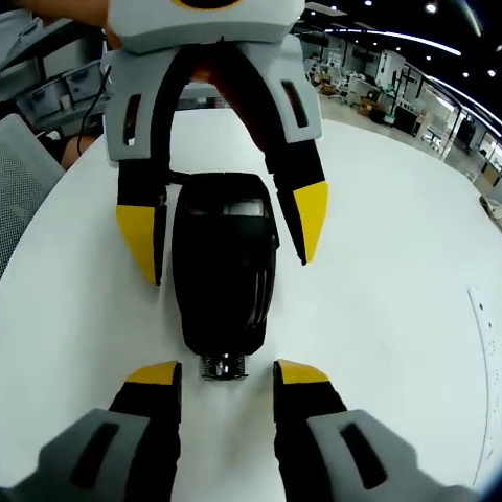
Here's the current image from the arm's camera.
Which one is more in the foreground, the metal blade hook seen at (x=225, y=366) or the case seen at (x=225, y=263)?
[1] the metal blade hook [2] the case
[2] the case
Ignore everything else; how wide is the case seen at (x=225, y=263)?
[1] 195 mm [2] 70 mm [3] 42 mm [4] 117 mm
[3] 42 mm
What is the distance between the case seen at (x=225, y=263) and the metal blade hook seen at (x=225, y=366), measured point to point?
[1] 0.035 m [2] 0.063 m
[2] 0.063 m
